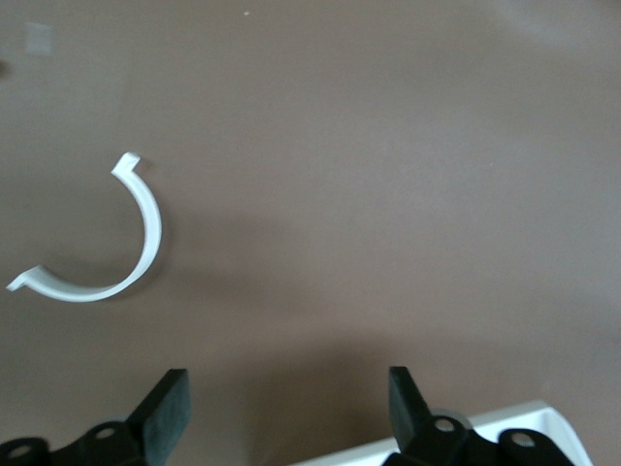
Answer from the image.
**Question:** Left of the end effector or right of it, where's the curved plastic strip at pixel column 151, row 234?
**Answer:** From what I can see, left.

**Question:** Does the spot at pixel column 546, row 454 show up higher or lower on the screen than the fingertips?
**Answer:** The spot at pixel column 546, row 454 is lower in the photo.

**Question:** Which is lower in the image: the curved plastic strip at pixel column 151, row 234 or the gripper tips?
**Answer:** The gripper tips are lower in the image.

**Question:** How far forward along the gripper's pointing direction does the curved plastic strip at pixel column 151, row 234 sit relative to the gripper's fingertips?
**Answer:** About 25.1 centimetres, forward only.

